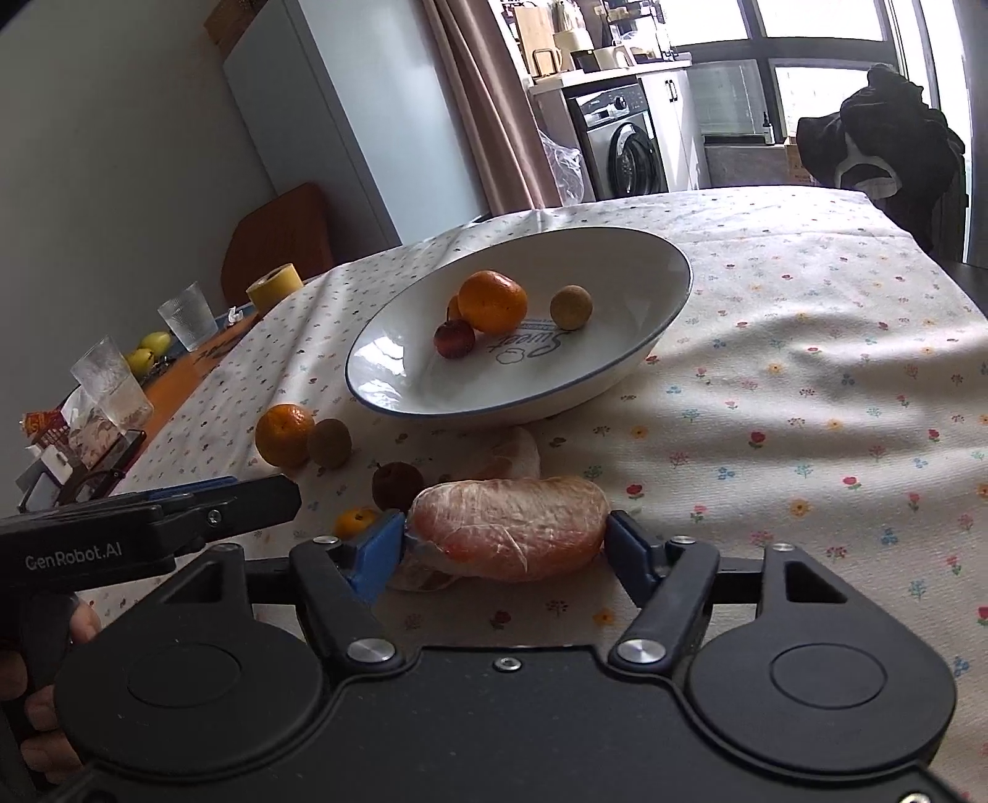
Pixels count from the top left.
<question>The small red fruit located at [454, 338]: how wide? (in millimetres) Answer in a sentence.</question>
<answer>The real width of the small red fruit located at [454, 338] is roughly 26 millimeters.</answer>
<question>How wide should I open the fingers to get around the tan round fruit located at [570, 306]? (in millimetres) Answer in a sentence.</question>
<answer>To fit around the tan round fruit located at [570, 306], the fingers should spread 26 millimeters.</answer>
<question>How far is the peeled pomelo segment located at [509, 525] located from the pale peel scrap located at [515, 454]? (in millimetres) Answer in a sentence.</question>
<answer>The pale peel scrap lies at a distance from the peeled pomelo segment of about 44 millimeters.</answer>
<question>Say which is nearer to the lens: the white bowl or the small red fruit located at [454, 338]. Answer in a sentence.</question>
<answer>Checking the white bowl against the small red fruit located at [454, 338], the one with less depth is the white bowl.</answer>
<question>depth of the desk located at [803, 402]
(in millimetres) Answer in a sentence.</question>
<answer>In camera coordinates, the desk has a depth of 175 millimeters.</answer>
